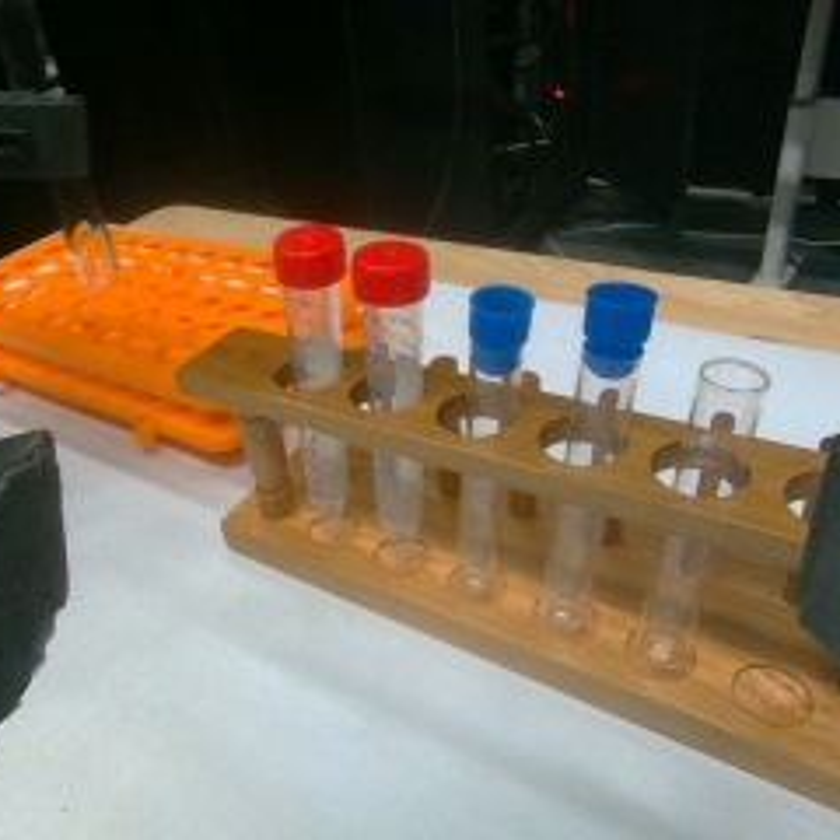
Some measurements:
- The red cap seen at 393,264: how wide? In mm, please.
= 19
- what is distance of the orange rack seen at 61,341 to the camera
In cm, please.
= 37.9
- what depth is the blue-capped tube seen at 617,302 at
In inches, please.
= 6.9
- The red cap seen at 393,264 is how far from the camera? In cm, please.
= 19.6
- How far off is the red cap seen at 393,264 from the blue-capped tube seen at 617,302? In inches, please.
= 2.2
